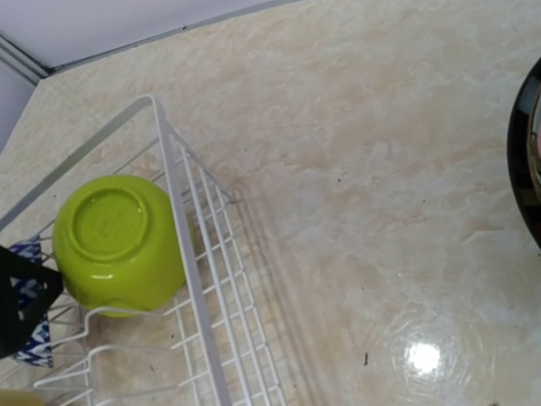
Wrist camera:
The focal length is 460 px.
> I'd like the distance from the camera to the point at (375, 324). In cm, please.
approx. 28.6 centimetres
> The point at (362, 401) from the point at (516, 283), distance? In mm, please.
approx. 117 millimetres
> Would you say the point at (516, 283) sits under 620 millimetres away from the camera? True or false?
true
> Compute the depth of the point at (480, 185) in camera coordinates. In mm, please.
approx. 290 millimetres
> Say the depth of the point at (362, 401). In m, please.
approx. 0.267 metres
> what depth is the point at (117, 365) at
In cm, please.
approx. 38.3 centimetres
